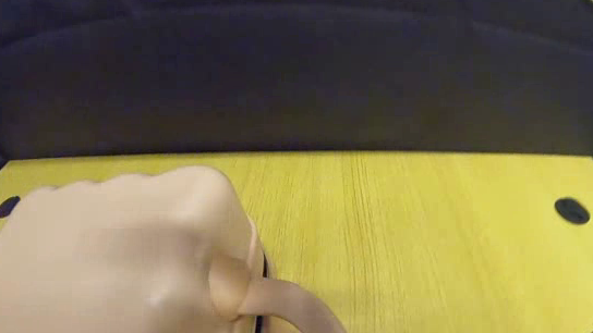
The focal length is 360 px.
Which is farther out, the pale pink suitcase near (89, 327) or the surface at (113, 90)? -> The surface at (113, 90).
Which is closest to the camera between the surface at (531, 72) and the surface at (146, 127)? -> The surface at (531, 72).
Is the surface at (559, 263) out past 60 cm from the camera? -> No.
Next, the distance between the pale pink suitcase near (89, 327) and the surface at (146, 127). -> Approximately 35.6 cm.
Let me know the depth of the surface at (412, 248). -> Approximately 32.5 cm.
